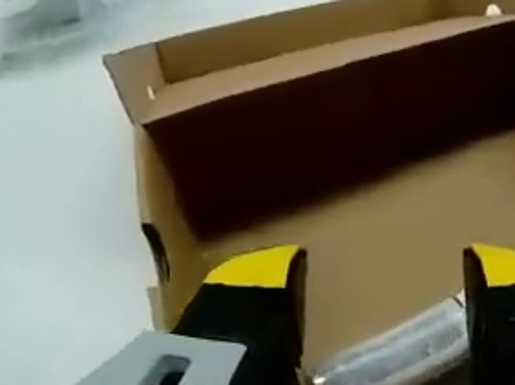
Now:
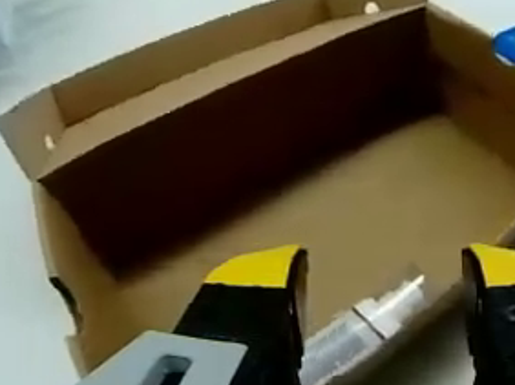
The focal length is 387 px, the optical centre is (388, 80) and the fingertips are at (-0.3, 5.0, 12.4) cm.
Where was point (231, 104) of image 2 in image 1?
[347, 83]
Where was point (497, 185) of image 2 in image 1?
out of view
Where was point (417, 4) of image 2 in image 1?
out of view
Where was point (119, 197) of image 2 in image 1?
[223, 157]
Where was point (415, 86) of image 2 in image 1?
out of view
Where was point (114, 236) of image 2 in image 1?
[208, 195]
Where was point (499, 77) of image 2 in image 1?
out of view
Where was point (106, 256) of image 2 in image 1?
[195, 215]
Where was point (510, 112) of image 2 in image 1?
out of view
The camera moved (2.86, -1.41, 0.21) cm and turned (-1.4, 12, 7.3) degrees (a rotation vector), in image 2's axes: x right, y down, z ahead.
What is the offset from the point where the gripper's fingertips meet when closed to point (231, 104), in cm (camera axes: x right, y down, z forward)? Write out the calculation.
Match in image 1: (347, 83)
Lens distortion: too large to triangulate
Depth by eye ≈ 20.9 cm
Right of the camera ≈ -9.0 cm
Down from the camera ≈ 1.4 cm
From the fingertips = (right, down, depth) − fingertips = (-9.0, 1.4, 20.9) − (-0.3, 5.0, 12.4) = (-8.7, -3.6, 8.5) cm
Between the fingers? no
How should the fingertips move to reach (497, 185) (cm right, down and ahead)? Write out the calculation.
Match in image 1: out of view, so can't triangulate
Depth by eye ≈ 26.6 cm
Right of the camera ≈ 7.9 cm
Down from the camera ≈ 7.6 cm
From the fingertips = (right, down, depth) − fingertips = (7.9, 7.6, 26.6) − (-0.3, 5.0, 12.4) = (8.2, 2.6, 14.2) cm
Between the fingers? no
